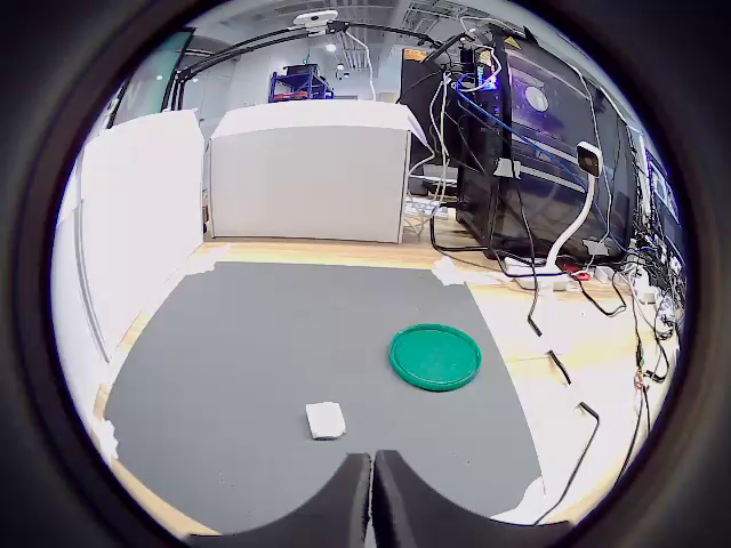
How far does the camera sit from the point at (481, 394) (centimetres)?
23.9 centimetres.
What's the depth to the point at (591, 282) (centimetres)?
44.7 centimetres.
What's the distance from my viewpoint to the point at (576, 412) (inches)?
7.9 inches.
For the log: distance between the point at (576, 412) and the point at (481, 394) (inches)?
4.3 inches.
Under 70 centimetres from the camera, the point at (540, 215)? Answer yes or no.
Yes.
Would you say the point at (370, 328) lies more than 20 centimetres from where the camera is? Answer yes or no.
Yes.
